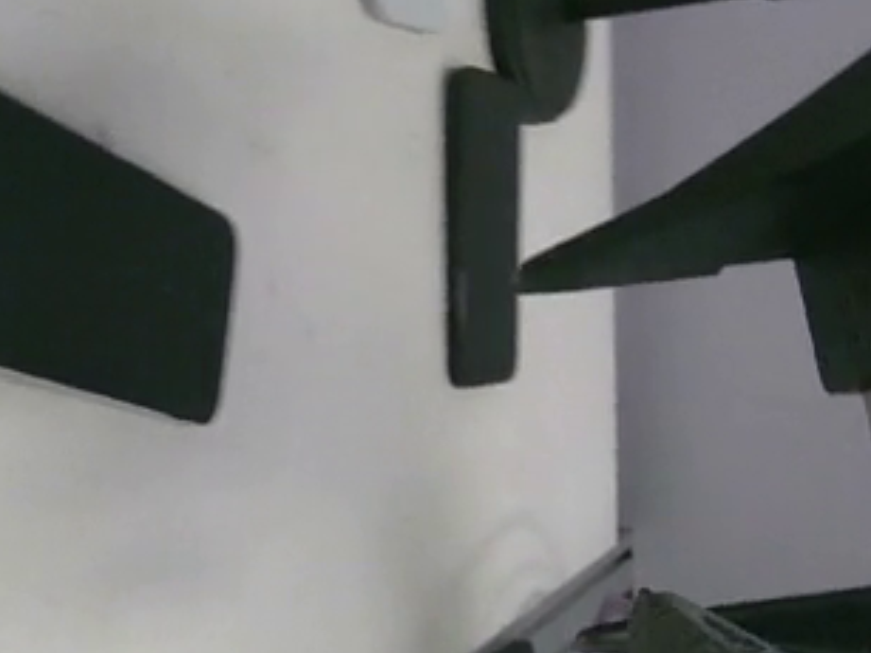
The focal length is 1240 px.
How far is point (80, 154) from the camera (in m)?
0.343
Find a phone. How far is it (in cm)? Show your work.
Pixel: (46, 265)
Edges: (14, 373), (79, 138)
Size in pixels = √((79 - 14)² + (373 - 138)²) = 244 px
Real size ≈ 6.9 cm
Depth = focal length · real size / size in pixels = 1240 · 6.9 / 244 = 35.1 cm
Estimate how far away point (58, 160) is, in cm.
33.5
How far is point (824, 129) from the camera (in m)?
0.273
